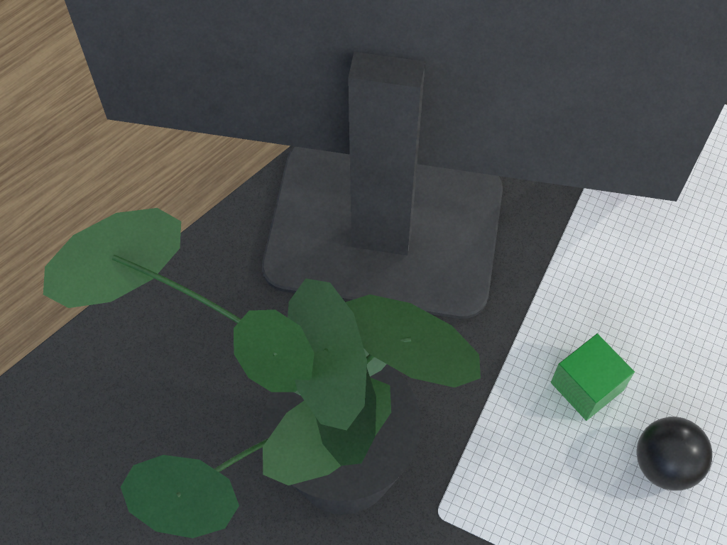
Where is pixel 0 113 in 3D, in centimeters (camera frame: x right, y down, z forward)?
(-63.9, -28.0, 194.5)

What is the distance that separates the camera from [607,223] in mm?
1095

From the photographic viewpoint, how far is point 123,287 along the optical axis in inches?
30.81

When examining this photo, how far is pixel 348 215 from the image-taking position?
108.9 centimetres

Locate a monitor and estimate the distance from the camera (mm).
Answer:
(419, 105), 849 mm

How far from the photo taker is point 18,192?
1871 millimetres

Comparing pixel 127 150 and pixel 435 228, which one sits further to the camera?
pixel 127 150

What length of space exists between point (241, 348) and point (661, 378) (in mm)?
469

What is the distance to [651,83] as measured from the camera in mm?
820

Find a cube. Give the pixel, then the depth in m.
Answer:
(591, 377), 0.971 m

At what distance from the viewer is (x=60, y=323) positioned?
1762 mm

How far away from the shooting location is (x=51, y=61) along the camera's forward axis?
1996 millimetres

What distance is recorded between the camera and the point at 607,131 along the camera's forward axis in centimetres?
88.2

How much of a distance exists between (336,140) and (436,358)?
28.7cm

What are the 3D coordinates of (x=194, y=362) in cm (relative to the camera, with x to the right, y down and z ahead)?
(-15.7, 8.4, 102.9)

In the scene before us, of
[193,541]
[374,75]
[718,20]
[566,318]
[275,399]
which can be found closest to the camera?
[718,20]

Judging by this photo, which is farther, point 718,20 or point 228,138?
point 228,138

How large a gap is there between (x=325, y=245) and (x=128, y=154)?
927mm

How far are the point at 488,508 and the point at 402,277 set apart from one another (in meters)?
0.233
